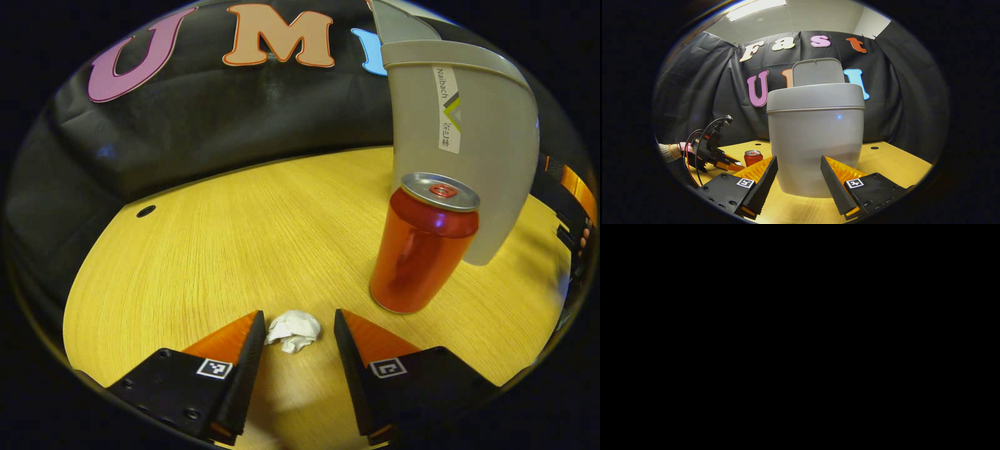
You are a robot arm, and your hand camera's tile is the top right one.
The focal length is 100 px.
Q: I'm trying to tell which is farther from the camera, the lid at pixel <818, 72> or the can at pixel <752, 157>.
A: The lid, I'd say.
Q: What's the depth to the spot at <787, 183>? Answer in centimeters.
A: 17 cm from the camera.
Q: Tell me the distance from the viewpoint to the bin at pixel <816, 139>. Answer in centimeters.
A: Its depth is about 16 cm.
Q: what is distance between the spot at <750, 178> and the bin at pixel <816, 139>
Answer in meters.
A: They're about 0.12 m apart.
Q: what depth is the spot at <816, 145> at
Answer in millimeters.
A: 155 mm, roughly.
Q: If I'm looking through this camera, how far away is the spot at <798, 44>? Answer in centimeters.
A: 68 cm, roughly.
